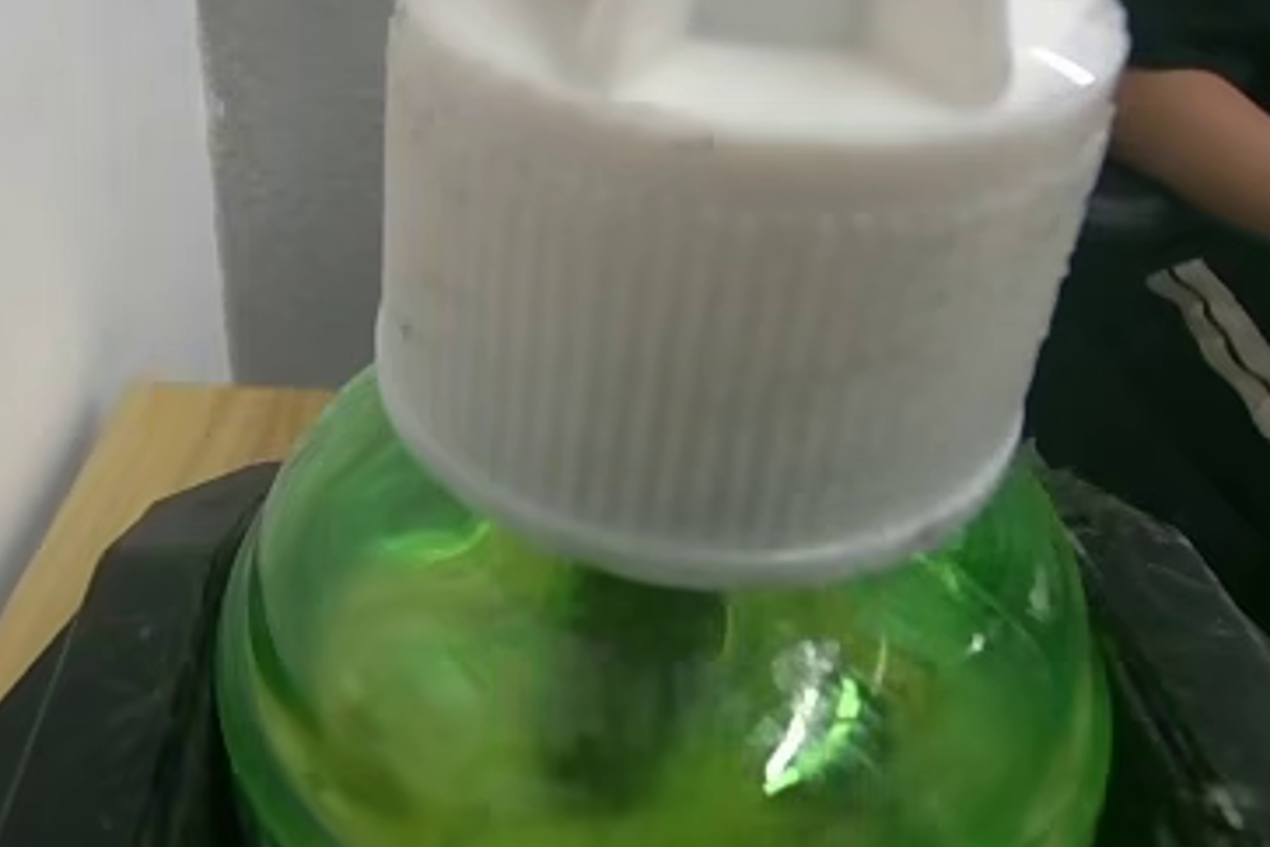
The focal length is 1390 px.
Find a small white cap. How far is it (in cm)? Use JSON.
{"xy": [757, 40], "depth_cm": 5.5}
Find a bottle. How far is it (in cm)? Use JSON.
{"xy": [666, 694], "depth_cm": 5.8}
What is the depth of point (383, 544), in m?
0.063
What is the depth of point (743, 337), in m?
0.053
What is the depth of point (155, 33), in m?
0.616
